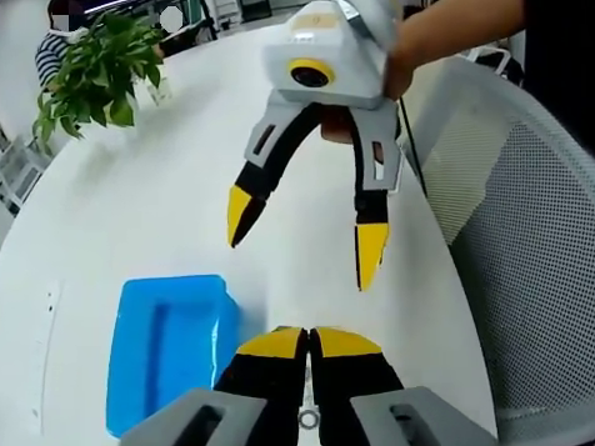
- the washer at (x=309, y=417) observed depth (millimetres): 177
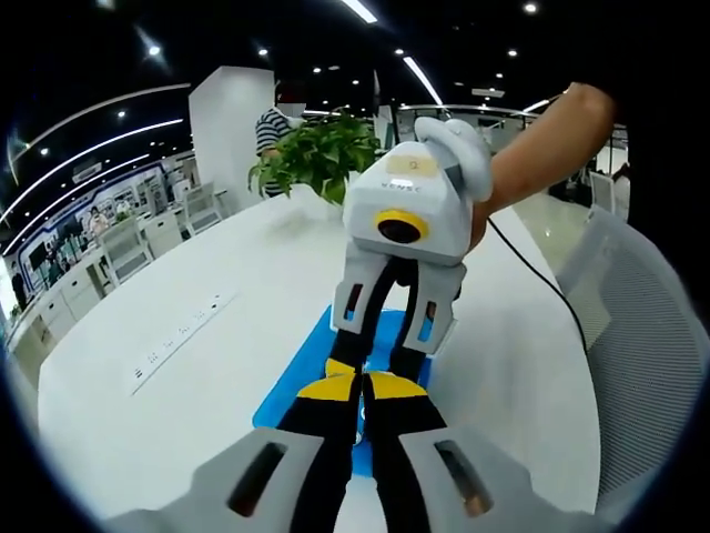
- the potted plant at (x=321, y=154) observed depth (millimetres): 539
